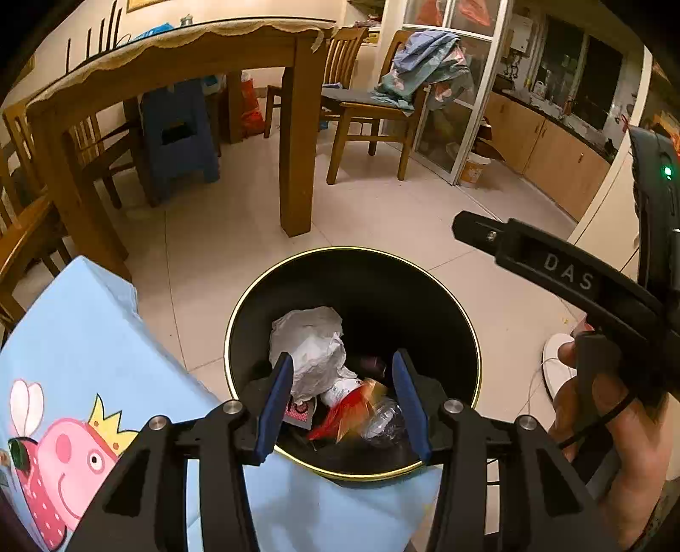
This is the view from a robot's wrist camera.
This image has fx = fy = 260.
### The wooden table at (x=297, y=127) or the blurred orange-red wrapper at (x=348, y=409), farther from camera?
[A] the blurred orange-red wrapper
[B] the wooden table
B

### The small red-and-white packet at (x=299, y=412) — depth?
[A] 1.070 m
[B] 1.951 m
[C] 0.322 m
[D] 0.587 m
C

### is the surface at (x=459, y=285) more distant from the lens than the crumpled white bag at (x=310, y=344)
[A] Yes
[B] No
A

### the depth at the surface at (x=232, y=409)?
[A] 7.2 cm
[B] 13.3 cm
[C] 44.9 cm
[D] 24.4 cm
A

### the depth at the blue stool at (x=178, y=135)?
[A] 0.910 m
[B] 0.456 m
A

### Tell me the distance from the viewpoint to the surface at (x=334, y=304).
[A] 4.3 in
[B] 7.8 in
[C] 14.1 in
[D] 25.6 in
C

